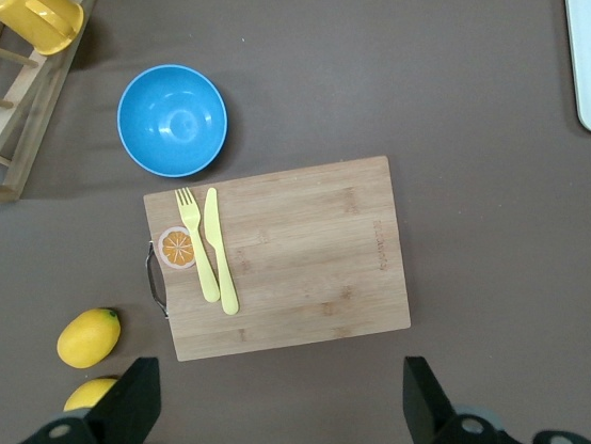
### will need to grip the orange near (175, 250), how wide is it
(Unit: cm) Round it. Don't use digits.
Five centimetres

